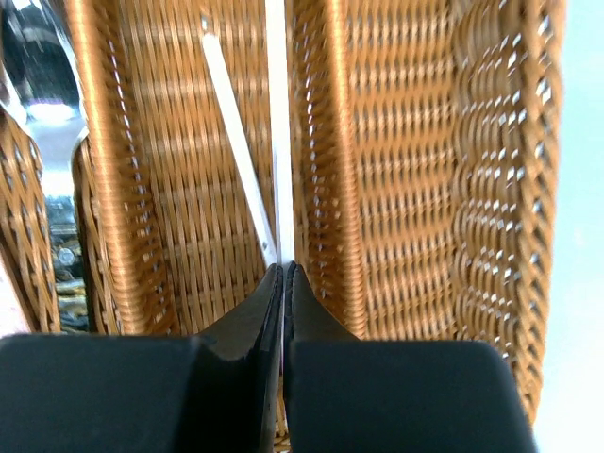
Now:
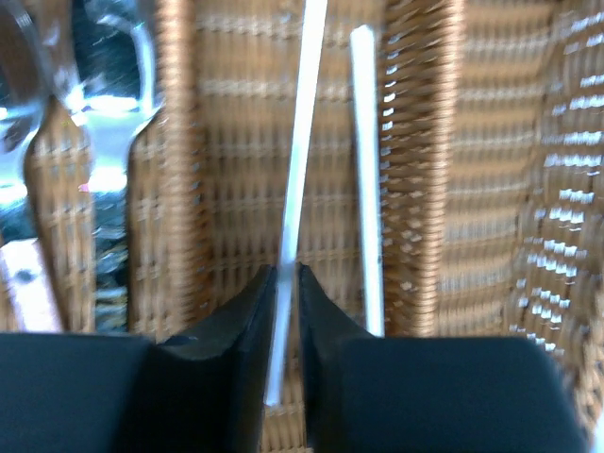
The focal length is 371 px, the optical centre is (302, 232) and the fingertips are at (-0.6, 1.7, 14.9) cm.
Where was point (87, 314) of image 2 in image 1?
[53, 310]
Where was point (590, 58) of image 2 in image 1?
[488, 28]
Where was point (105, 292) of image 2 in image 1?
[65, 284]
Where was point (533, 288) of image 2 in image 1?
[475, 290]
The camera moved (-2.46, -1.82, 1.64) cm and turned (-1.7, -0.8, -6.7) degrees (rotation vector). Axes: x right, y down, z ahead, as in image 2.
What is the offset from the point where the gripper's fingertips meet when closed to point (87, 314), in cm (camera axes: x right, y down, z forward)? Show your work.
Match in image 1: (53, 310)
Lens distortion: small
Corrected for the turn = (53, 310) rotated by (1.7, 0.8, 6.7) degrees = (55, 269)
Disparity in y = 269 − 314 = -45 px
Pixels from centre = 269 − 232 = 37 px
Depth = (focal length × move down − pixels from centre × move ahead) ÷ disparity = (371 × (-1.82) − 37 × 1.64) ÷ (-45) = (-675.22 − 60.68) ÷ (-45) = -735.9 ÷ (-45) = 16.4 cm
Right of the camera = (x − centre x) × depth ÷ focal length = (87 − 302) × 16.4 ÷ 371 = -9.5 cm
Down from the camera = (y − centre y) × depth ÷ focal length = (314 − 232) × 16.4 ÷ 371 = 3.6 cm
Offset = (right, down, depth) − fingertips = (-9.5, 3.6, 16.4) − (-0.6, 1.7, 14.9) = (-8.9, 1.9, 1.5) cm
Between the fingers? no
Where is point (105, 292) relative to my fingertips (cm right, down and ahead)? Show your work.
Match in image 1: (65, 284)
Lens distortion: small
Corrected for the turn = (65, 284) rotated by (1.7, 0.8, 6.7) degrees = (69, 245)
Disparity in y = 245 − 292 = -47 px
Pixels from centre = 245 − 232 = 13 px
Depth = (focal length × move down − pixels from centre × move ahead) ÷ disparity = (371 × (-1.82) − 13 × 1.64) ÷ (-47) = (-675.22 − 21.32) ÷ (-47) = -696.54 ÷ (-47) = 14.8 cm
Right of the camera = (x − centre x) × depth ÷ focal length = (105 − 302) × 14.8 ÷ 371 = -7.9 cm
Down from the camera = (y − centre y) × depth ÷ focal length = (292 − 232) × 14.8 ÷ 371 = 2.4 cm
Offset = (right, down, depth) − fingertips = (-7.9, 2.4, 14.8) − (-0.6, 1.7, 14.9) = (-7.3, 0.7, -0.1) cm
Between the fingers? no
